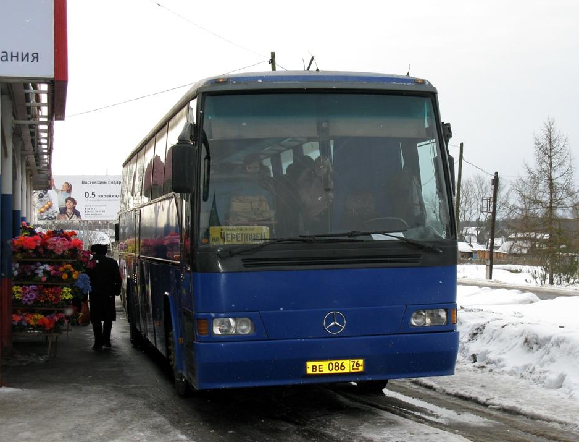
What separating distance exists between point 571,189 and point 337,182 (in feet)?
122

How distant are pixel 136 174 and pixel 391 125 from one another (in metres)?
6.74

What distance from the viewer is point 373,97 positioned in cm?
742

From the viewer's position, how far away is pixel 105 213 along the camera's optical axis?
62185 millimetres

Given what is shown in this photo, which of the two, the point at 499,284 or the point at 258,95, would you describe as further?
the point at 499,284

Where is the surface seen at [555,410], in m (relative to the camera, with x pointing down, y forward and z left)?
(1.84, 7.74, -2.59)

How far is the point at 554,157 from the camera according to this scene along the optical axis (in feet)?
138

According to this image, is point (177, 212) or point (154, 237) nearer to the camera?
point (177, 212)

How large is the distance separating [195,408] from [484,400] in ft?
9.79

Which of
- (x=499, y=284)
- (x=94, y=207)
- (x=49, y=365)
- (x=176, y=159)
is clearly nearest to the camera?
(x=176, y=159)

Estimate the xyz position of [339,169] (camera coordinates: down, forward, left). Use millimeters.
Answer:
(-465, 7125, -451)

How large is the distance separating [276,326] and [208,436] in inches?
43.8

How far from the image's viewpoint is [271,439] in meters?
6.72

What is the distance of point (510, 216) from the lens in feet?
139

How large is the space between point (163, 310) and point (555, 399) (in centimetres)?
439

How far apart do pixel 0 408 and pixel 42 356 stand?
13.7 feet

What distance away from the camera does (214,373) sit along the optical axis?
675 centimetres

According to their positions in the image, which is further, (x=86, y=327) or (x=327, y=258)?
(x=86, y=327)

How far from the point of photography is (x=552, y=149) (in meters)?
42.1

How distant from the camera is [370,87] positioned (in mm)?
7373

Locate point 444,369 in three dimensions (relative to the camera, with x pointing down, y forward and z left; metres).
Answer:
(1.34, 7.20, -1.40)

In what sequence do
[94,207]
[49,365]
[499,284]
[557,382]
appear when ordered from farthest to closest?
[94,207] > [499,284] > [49,365] > [557,382]

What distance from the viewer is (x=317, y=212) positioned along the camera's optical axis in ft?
22.9
